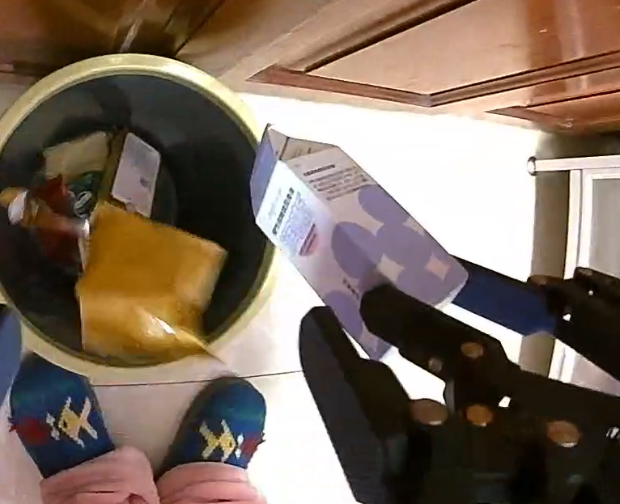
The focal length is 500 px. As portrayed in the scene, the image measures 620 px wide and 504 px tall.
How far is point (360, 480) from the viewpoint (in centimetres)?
10.4

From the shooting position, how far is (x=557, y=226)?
0.95 m

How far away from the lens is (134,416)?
613 mm

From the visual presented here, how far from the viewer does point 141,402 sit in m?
0.61

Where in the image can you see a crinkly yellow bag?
(146, 287)

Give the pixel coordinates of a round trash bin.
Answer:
(122, 209)

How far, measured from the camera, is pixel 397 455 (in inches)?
3.81

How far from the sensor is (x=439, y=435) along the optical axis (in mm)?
98

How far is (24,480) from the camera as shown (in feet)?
1.75

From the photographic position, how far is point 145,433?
62.3cm
